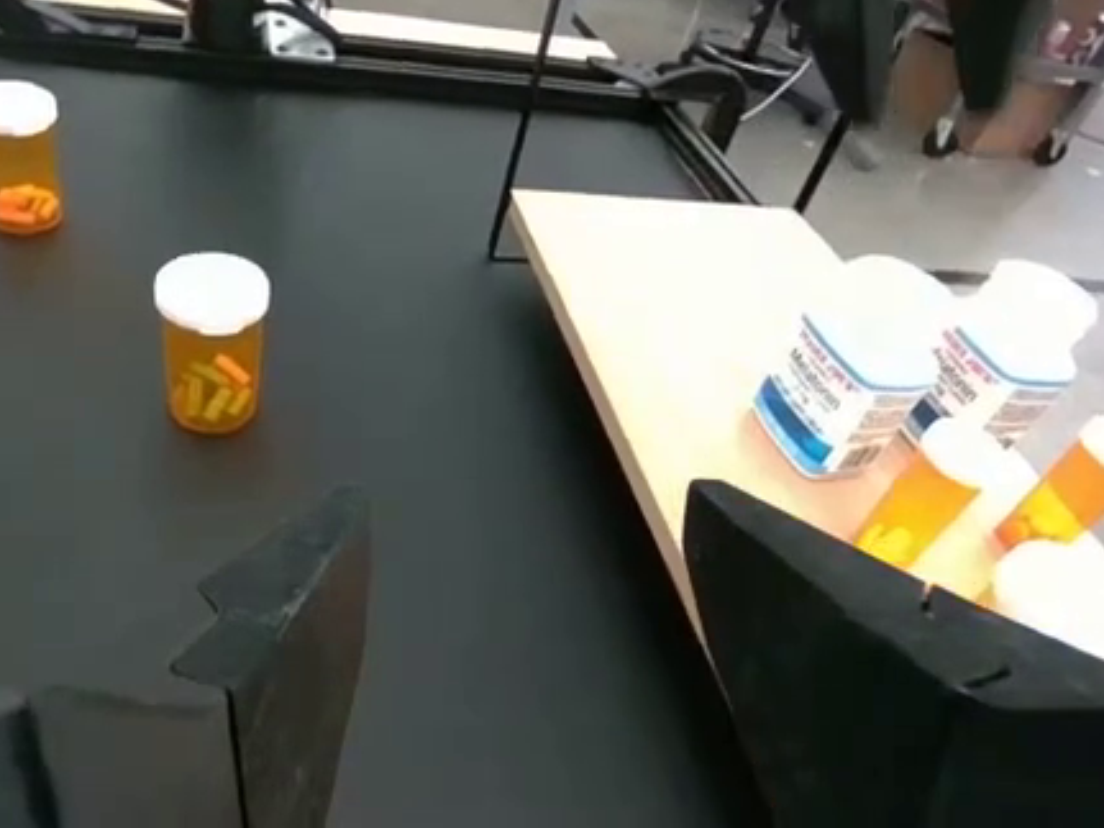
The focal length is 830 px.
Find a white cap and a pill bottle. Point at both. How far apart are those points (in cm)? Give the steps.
White cap: at (213, 288), depth ≈ 33.3 cm
Pill bottle: at (856, 370), depth ≈ 30.9 cm
Offset in the image plane ≈ 24.9 cm
Depth offset = 33.3 − 30.9 = 2.4 cm
Straight-line distance = √(offset in the image plane² + depth offset²) = √(24.9² + 2.4²) = 25.0 cm
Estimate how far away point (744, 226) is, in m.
0.50
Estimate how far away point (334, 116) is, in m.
0.61
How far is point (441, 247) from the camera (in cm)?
50.7
